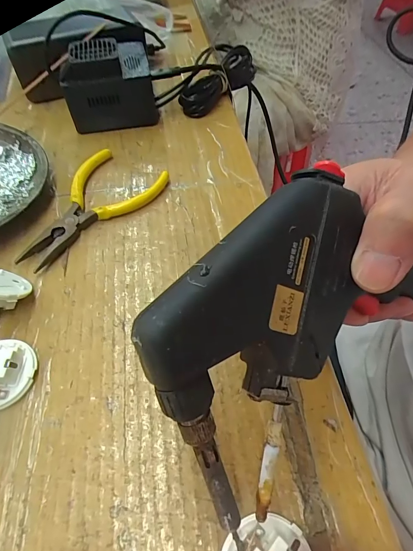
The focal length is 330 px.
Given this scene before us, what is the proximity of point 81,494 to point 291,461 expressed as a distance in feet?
0.326

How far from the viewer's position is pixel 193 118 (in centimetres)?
32.8

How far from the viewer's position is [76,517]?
14.8 centimetres

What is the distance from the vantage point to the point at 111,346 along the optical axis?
0.635 feet

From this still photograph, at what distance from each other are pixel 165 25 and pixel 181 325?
0.457 metres

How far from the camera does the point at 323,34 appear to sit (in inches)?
26.11

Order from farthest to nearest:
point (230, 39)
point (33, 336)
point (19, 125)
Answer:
point (230, 39)
point (19, 125)
point (33, 336)

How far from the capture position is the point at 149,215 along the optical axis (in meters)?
0.254

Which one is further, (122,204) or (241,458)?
(122,204)

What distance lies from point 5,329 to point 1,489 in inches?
3.35

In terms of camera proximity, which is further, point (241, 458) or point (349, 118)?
point (349, 118)

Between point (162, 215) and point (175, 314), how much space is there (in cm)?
16.1

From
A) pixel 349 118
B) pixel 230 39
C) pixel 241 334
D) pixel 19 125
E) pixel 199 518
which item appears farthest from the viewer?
pixel 349 118

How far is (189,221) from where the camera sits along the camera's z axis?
251 millimetres

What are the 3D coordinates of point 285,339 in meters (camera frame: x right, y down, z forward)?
(0.030, 0.024, 0.126)

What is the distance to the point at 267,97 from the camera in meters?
0.690

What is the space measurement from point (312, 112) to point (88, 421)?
2.511 ft

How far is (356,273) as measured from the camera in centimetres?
14.0

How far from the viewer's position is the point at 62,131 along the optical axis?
0.308 meters

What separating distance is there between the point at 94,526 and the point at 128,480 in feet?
0.070

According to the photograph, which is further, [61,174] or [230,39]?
[230,39]

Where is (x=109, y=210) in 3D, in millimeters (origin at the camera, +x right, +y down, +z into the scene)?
(-71, -48, 245)

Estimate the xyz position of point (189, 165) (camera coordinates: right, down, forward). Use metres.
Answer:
(-0.014, -0.094, 0.287)
